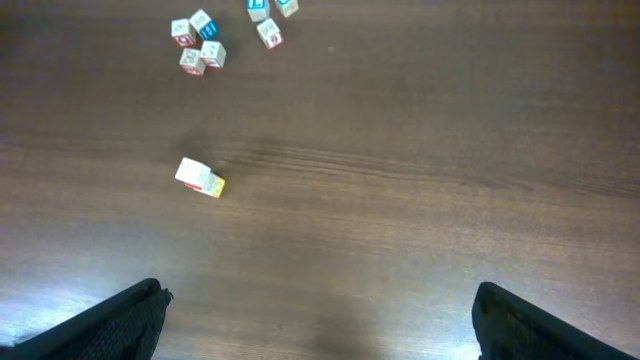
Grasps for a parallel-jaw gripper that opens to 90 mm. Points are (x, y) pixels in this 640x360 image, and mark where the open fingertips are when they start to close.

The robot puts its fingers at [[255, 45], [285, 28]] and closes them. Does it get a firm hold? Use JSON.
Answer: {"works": true}

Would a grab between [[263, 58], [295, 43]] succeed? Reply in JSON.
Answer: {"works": false, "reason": "misses"}

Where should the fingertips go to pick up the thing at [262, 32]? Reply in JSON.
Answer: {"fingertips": [[258, 45], [283, 30]]}

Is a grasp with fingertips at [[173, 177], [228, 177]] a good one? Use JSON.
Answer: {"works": true}

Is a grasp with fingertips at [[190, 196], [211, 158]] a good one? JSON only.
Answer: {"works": true}

